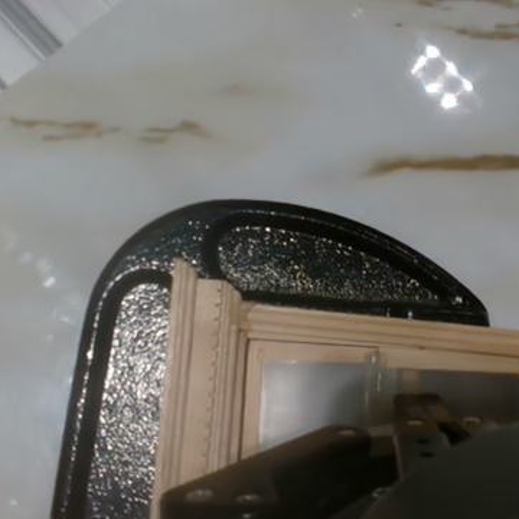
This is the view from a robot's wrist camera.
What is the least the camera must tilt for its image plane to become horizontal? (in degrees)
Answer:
approximately 12 degrees
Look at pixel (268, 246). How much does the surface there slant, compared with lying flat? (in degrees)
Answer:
approximately 4 degrees
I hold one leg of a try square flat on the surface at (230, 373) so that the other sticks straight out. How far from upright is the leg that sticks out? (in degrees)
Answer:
approximately 50 degrees
